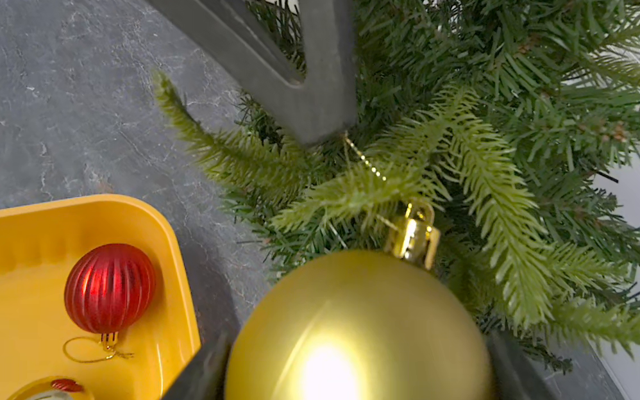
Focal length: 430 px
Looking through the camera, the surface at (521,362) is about 8 centimetres away.
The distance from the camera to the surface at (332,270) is 8 centimetres.
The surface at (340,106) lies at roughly 9 centimetres from the camera.
